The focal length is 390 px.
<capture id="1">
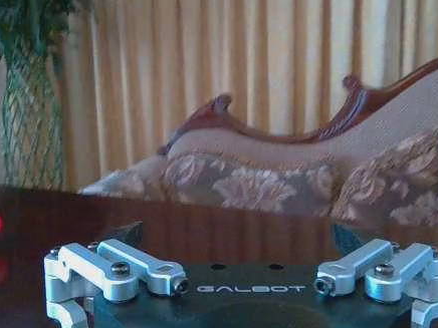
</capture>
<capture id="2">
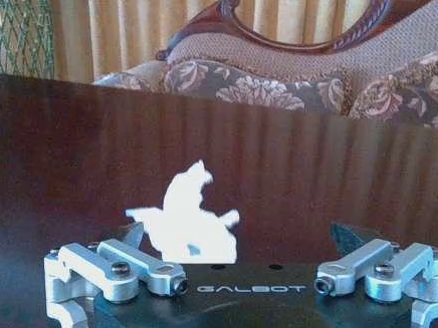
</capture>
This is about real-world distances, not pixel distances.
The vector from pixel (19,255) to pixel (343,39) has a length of 151 centimetres.
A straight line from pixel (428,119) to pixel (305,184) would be 108 centimetres long.
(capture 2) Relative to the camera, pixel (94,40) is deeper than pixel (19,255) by 217 centimetres.
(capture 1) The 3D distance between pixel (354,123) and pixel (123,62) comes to 154 centimetres.
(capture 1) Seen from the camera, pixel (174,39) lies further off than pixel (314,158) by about 73 centimetres.
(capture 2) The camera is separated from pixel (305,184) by 31 centimetres.
